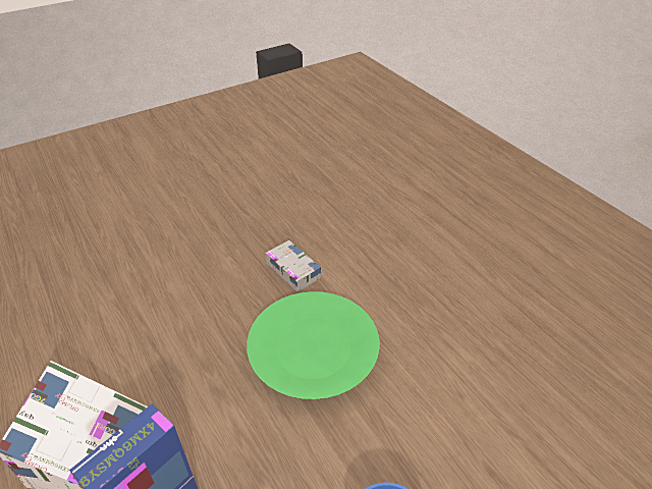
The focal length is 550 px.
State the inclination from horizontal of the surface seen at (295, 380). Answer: roughly 21 deg
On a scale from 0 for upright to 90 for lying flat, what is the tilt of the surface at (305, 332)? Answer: roughly 90 deg
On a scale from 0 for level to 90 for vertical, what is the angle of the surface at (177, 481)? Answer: roughly 90 deg
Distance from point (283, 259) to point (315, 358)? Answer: roughly 20.0 centimetres
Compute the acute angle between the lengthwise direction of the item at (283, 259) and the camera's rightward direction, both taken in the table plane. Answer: roughly 50 deg
